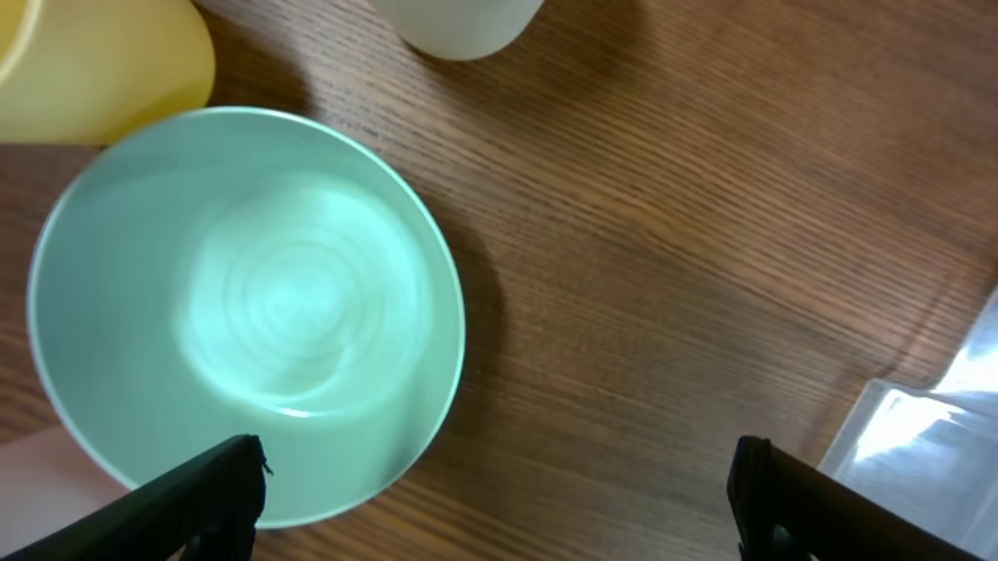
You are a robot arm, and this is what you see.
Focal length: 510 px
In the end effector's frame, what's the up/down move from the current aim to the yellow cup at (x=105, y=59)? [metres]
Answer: Up by 0.07 metres.
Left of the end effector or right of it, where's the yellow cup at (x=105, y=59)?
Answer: Left.
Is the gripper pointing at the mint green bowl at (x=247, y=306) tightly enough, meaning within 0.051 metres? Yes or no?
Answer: No.
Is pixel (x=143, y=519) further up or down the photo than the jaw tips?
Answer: Down.
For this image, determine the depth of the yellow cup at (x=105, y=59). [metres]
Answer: 0.12 metres.
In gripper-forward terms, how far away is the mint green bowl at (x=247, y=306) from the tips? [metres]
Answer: 0.09 metres.
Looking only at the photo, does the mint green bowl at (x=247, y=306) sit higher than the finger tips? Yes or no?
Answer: Yes.
